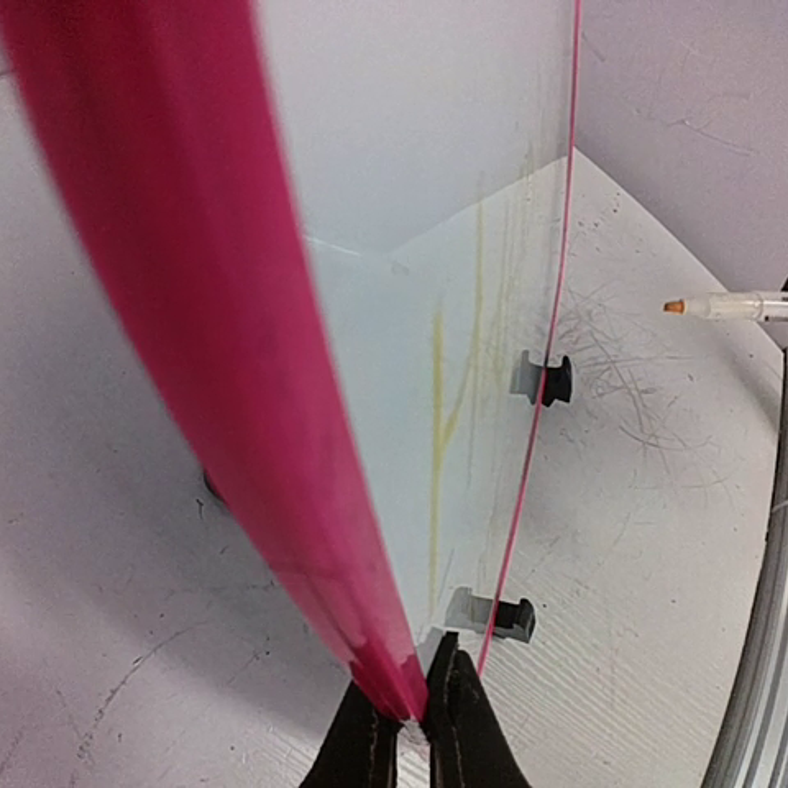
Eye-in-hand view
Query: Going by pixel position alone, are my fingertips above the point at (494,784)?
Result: yes
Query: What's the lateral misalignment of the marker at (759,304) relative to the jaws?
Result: 5 in right
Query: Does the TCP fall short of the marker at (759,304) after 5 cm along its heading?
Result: yes
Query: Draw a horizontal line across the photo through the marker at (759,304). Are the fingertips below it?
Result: yes
